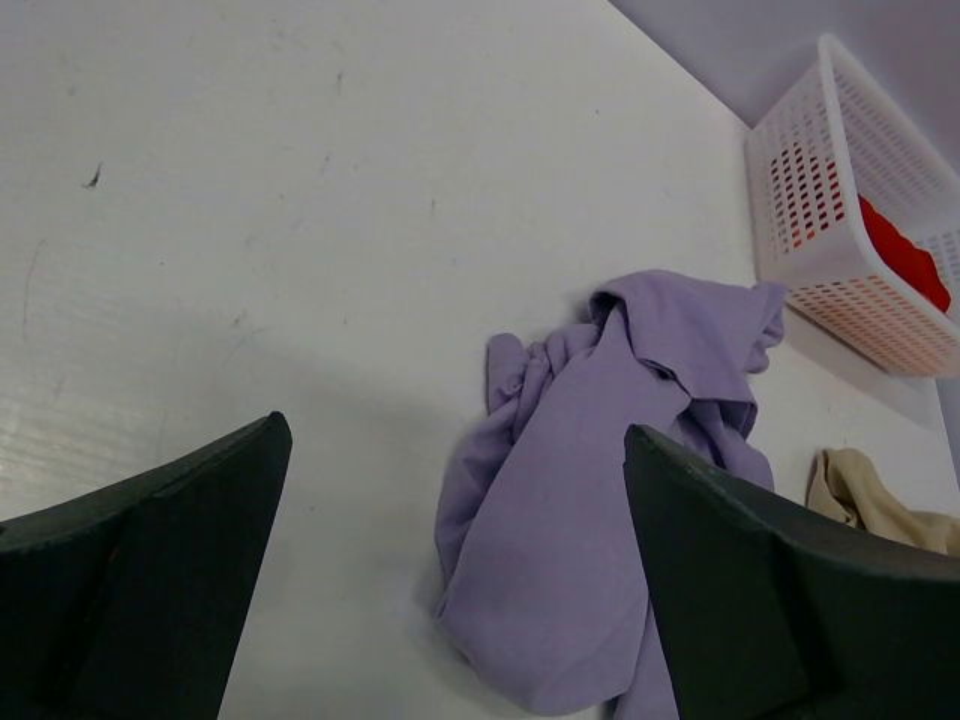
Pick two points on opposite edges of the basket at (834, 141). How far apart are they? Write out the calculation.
True size ≈ 27.8 cm
Edge pixels: (853, 57), (853, 345)
Apparent size = 345 - 57 = 288 px
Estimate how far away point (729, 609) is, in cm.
8.7
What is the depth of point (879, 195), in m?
0.689
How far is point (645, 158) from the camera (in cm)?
49.1
